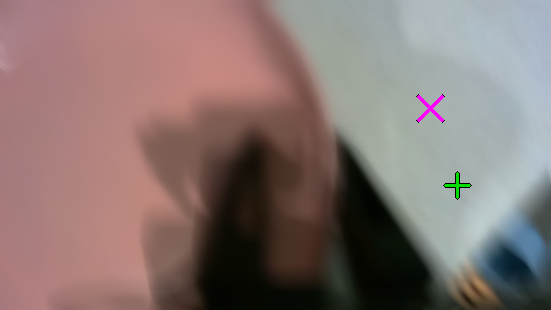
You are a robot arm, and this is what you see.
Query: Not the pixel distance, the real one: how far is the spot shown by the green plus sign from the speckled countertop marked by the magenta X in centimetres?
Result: 3.8 cm
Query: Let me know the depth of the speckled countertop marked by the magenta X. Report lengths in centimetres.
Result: 13.0 cm
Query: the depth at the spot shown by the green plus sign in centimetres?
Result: 12.7 cm
